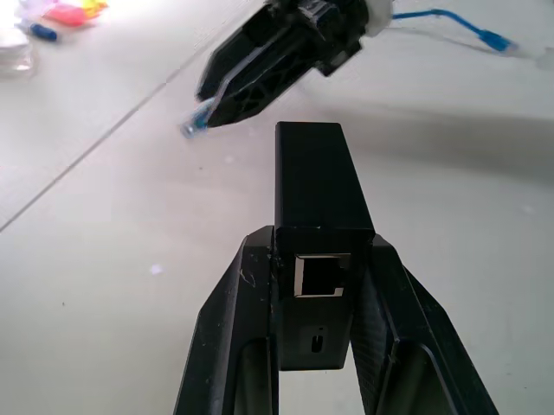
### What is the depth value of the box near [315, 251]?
It's 7.5 centimeters away.

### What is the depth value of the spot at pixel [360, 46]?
It's 18.2 centimeters away.

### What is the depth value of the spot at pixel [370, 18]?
It's 17.3 centimeters away.

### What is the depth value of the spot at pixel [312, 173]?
It's 9.0 centimeters away.

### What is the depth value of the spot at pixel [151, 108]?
It's 27.7 centimeters away.

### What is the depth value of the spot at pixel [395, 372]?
It's 6.3 centimeters away.

